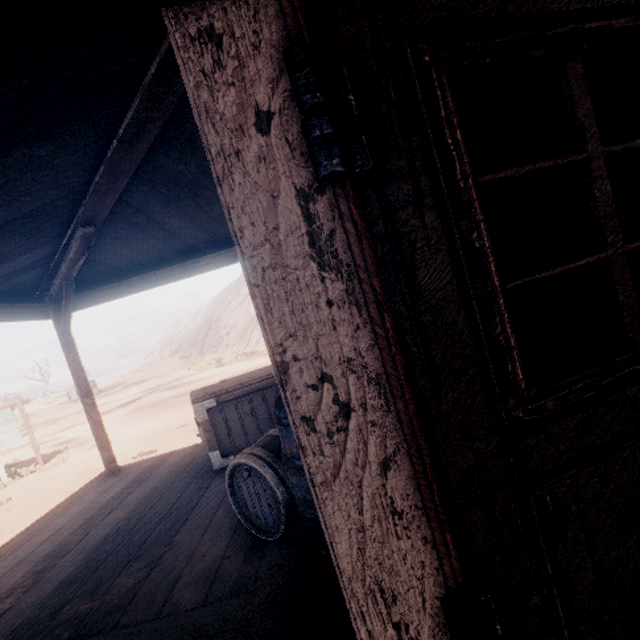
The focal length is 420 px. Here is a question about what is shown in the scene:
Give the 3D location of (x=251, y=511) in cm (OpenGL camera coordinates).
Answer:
(-49, -136, -295)

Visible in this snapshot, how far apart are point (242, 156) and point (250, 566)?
8.30 feet

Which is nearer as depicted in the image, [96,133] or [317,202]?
[317,202]

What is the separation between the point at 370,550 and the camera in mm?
1048

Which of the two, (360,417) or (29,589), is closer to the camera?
(360,417)

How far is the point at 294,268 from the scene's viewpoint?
3.37ft

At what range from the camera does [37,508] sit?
9.03 meters

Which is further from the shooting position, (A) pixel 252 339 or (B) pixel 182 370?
(B) pixel 182 370

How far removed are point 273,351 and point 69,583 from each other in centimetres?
332

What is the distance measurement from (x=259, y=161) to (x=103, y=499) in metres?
5.26

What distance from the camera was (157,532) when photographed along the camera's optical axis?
3553mm

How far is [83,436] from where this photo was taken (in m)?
17.9

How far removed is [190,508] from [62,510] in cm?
229

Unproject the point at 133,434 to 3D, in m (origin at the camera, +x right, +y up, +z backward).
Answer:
(-6.46, -4.01, -14.70)

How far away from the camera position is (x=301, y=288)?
3.38 ft

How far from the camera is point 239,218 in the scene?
1.03m

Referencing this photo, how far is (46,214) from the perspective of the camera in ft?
12.9

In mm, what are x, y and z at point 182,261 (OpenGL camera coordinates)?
(-2074, 868, -6527)

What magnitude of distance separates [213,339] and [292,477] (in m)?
56.4

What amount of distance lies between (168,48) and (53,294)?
4.23 metres

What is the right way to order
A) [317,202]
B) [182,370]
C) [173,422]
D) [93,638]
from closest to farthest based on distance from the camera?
[317,202] < [93,638] < [173,422] < [182,370]

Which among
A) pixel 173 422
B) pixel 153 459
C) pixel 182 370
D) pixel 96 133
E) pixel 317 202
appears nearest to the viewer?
pixel 317 202

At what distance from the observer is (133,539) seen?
3.57 m
